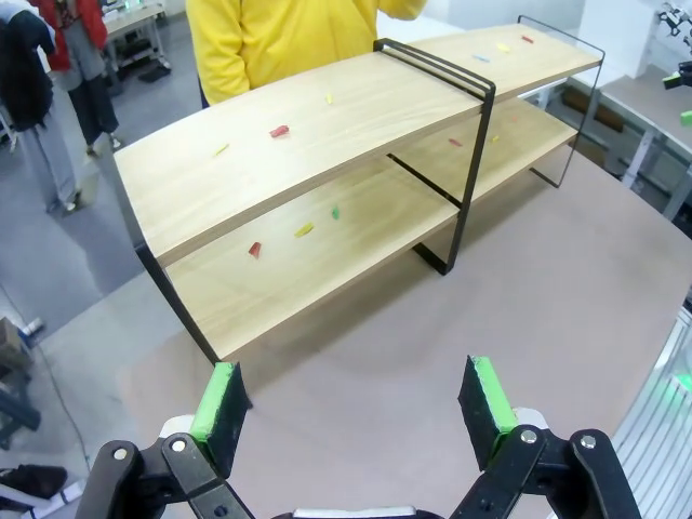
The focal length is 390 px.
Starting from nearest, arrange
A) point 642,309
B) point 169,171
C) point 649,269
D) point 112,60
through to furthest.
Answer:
1. point 169,171
2. point 642,309
3. point 649,269
4. point 112,60

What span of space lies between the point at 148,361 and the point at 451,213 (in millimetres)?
546

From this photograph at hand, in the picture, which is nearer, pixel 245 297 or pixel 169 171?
pixel 169 171

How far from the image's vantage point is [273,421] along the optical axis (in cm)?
53.7

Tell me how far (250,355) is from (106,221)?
6.477 feet

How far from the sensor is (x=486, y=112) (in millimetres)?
433

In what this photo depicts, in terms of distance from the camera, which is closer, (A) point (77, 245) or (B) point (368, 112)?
(B) point (368, 112)

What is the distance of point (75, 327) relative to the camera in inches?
63.34

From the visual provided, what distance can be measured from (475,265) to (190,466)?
2.222ft

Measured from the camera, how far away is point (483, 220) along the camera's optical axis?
0.769 meters

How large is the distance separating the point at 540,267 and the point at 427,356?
297 millimetres

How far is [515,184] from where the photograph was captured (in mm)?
837

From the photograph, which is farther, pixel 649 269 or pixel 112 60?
pixel 112 60

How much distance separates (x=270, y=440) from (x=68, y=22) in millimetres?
2776

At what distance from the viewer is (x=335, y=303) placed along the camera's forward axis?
66.0 centimetres

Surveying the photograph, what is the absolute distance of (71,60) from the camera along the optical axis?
194.5 centimetres

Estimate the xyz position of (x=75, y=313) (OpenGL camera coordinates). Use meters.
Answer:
(-1.377, -0.243, -1.657)

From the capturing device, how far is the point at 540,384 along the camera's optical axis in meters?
0.551

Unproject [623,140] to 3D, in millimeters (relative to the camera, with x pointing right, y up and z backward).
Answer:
(1924, 869, -2141)

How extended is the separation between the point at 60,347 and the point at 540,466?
209.1 centimetres

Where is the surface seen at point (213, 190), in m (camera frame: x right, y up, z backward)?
(-0.116, 0.065, -0.327)

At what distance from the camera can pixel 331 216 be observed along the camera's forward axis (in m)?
0.564

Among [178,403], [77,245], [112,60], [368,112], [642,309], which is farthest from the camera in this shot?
[112,60]
